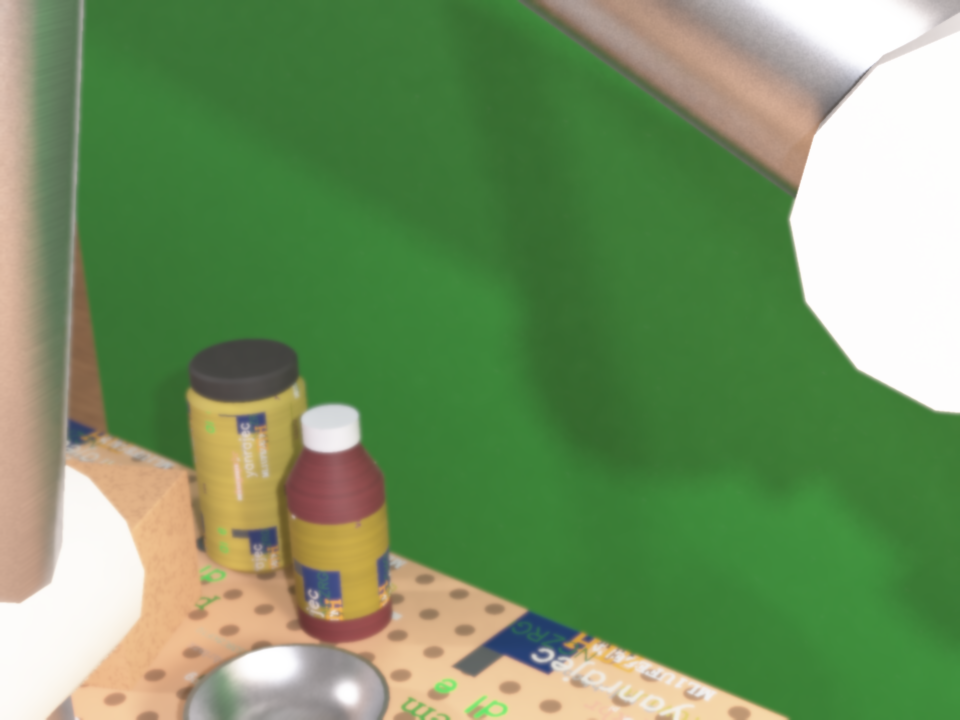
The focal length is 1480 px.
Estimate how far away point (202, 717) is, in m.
0.723
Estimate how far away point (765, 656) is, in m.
0.920
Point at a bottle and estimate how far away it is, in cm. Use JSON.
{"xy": [338, 531], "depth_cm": 77.9}
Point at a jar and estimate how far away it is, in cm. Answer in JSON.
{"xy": [246, 449], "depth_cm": 83.6}
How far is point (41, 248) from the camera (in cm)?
45.8
